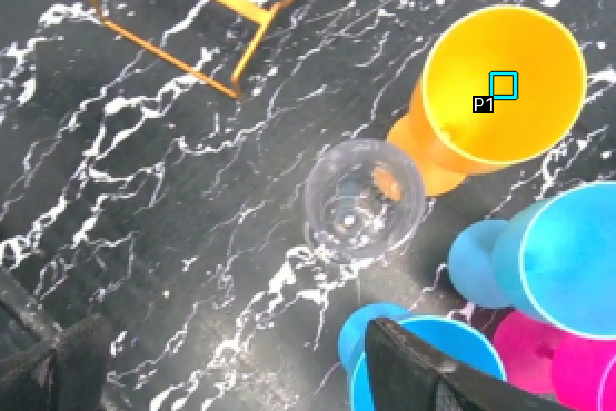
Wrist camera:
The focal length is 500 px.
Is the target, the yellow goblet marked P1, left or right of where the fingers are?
right
